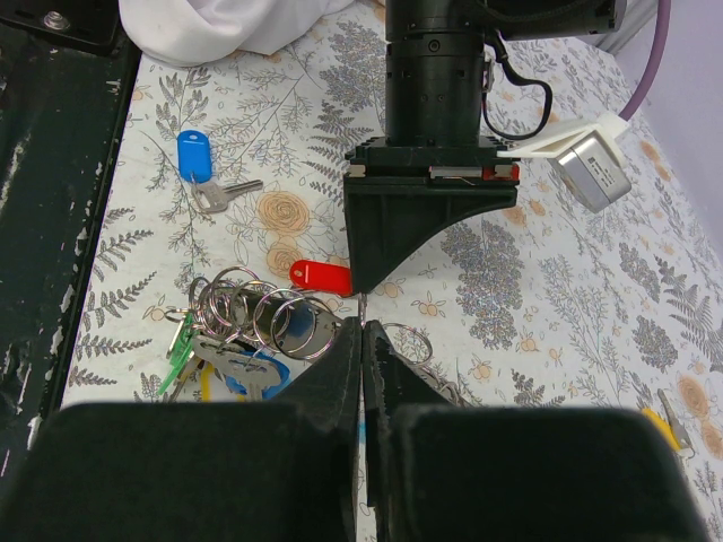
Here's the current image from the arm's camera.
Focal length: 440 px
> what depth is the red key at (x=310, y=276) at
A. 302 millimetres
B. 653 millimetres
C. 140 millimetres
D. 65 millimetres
A.
